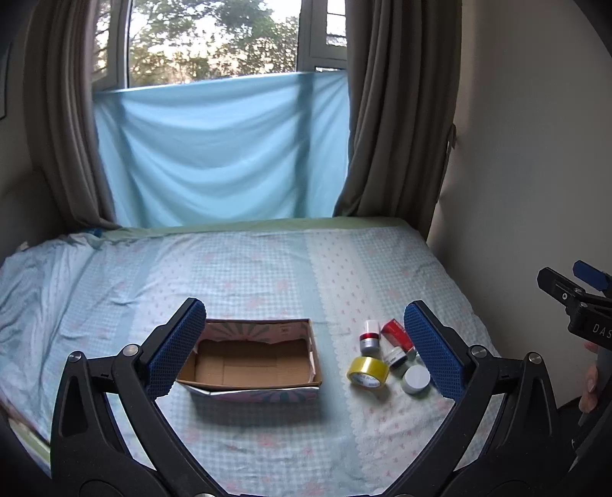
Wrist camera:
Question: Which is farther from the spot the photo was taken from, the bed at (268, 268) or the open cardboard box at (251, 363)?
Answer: The bed

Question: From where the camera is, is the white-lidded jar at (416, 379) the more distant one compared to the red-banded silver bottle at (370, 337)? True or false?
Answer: False

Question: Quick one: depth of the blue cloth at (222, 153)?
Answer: 100.8 centimeters

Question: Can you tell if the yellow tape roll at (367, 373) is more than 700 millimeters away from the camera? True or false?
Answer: False

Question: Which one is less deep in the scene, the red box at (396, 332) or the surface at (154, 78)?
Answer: The red box at (396, 332)

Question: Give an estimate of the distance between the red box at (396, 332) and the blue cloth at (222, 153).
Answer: 100.5 centimeters

